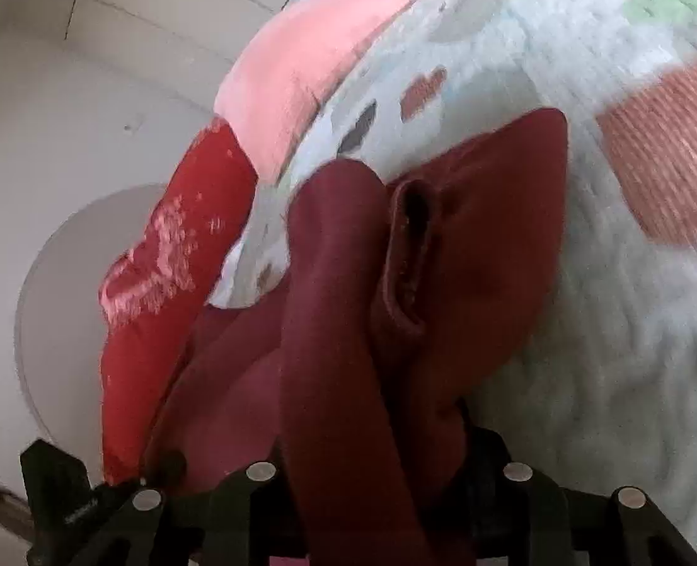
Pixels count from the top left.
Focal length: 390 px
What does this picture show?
It shows a close, tilted view of a gripper at a bunched maroon cloth on a pale patterned fabric.
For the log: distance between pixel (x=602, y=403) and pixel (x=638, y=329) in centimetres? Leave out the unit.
2.8
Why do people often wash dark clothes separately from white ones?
To keep dye from staining the whites
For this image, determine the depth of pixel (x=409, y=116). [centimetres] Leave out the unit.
31.5
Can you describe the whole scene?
A black gripper at the bottom of the view is up against a bunched maroon cloth. The cloth lies on a pale quilt-like fabric with colored patches, and red and pink fabric items sit behind it. A plain pale wall is in the background, and the view is tilted.
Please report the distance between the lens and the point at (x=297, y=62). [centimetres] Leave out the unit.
56.0
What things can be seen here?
A maroon piece of clothing or cloth, a patterned bedspread-like fabric, red and pink fabric items, a pale wall and a black gripper.
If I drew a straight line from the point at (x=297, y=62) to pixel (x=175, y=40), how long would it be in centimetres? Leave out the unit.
191.3
